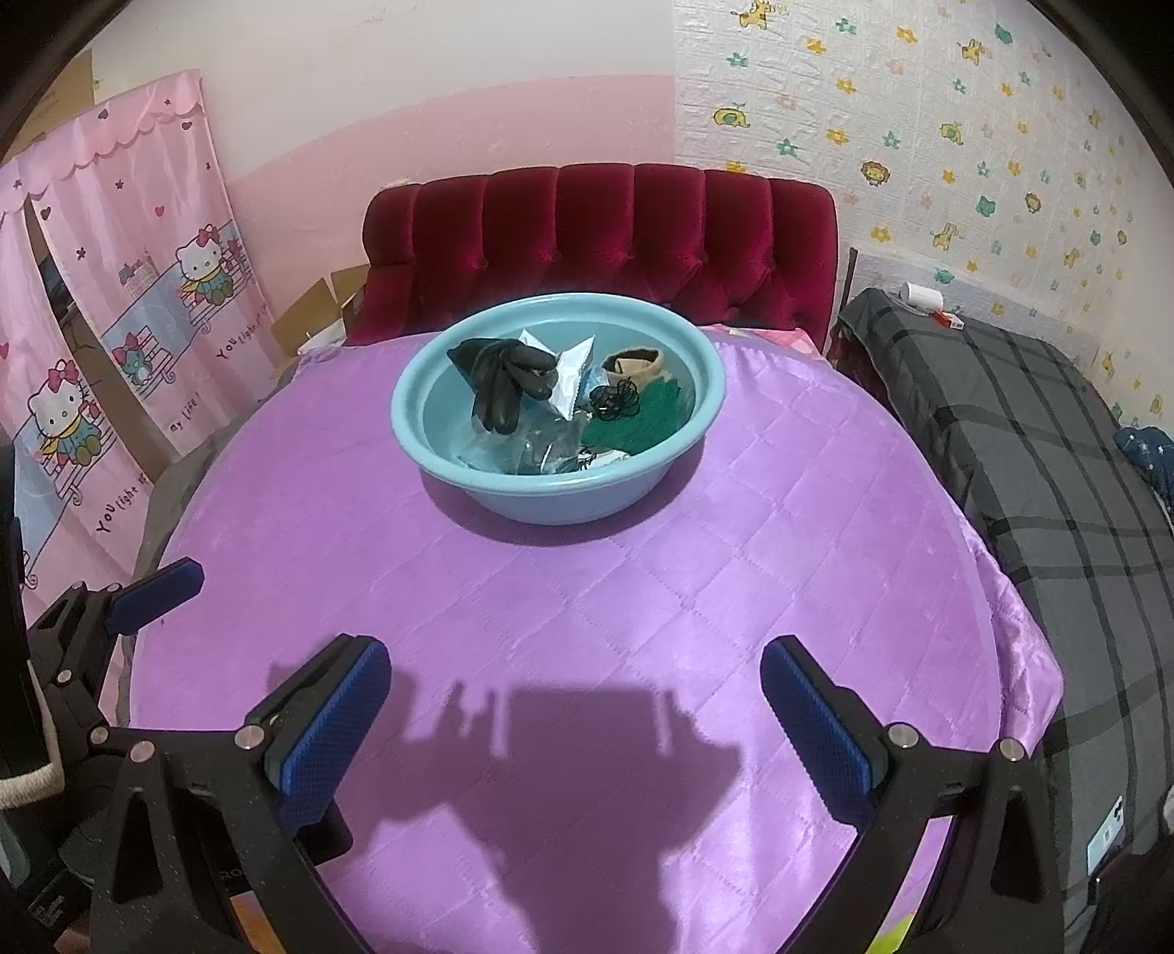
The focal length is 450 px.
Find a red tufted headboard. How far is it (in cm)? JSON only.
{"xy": [715, 246], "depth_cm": 91.5}
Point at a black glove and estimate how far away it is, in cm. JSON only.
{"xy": [503, 369], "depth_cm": 36.7}
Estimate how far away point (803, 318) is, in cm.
98.7
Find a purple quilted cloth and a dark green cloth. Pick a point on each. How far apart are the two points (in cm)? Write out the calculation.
Purple quilted cloth: pixel (577, 770), depth ≈ 24.7 cm
Dark green cloth: pixel (658, 419), depth ≈ 34.1 cm
Offset across the image ≈ 23.9 cm
Depth offset = 34.1 − 24.7 = 9.4 cm
Straight-line distance = √(offset across the image² + depth offset²) = √(23.9² + 9.4²) = 25.7 cm
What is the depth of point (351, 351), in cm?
54.7
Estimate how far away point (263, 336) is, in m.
1.158
